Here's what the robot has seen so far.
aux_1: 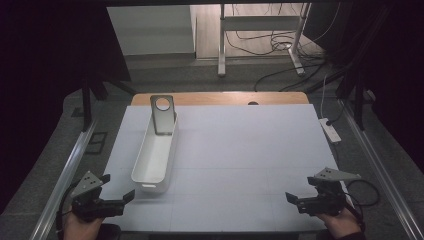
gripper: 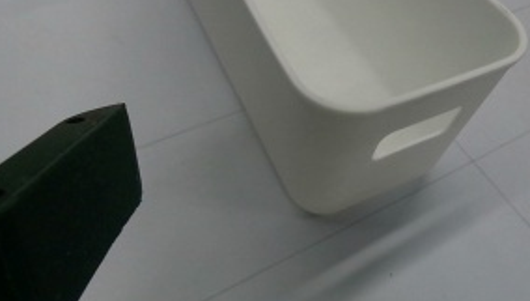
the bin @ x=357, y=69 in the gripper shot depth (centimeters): 25.9
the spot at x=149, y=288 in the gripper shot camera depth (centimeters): 18.7
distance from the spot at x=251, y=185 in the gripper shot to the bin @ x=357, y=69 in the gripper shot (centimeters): 10.7
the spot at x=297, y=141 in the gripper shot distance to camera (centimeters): 15.3
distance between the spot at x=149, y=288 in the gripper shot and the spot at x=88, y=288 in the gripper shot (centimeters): 2.7
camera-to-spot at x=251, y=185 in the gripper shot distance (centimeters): 21.5
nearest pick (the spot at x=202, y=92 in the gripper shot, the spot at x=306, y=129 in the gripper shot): spot at x=306, y=129 in the gripper shot
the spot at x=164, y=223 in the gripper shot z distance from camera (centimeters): 20.5
